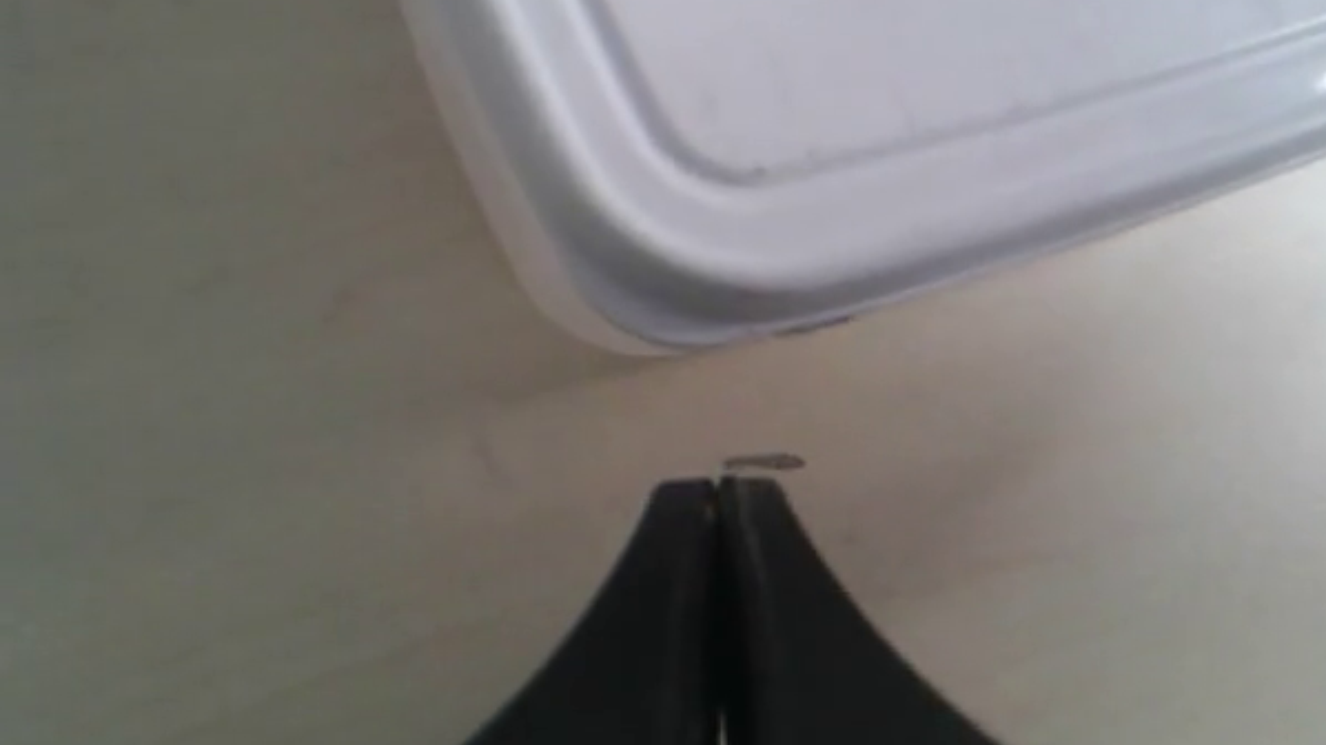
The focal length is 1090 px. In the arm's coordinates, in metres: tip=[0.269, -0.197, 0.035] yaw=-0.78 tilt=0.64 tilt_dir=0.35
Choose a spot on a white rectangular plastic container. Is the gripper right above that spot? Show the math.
White rectangular plastic container: at (786, 58)
Spot straight below the gripper: (614, 544)
Error right in the picture ≈ 0.006 m
Error up in the picture ≈ 0.058 m
Picture right, in the arm's axes = (cos(yaw), sin(yaw)) = (cos(-0.78), sin(-0.78)) = (0.711, -0.703)
Picture up, in the arm's axes = (-sin(yaw), cos(yaw)) = (0.703, 0.711)
Move = error right × picture right + error up × picture up = 0.006 × (0.711, -0.703) + 0.058 × (0.703, 0.711) = (0.045, 0.037) m
Target = tip + move = (0.269, -0.197) + (0.045, 0.037) = (0.314, -0.160) m
Distance to move = √(0.045² + 0.037²) = 0.058 m
Lined up (within 0.02 m)? 0.058 ≥ 0.02, so no
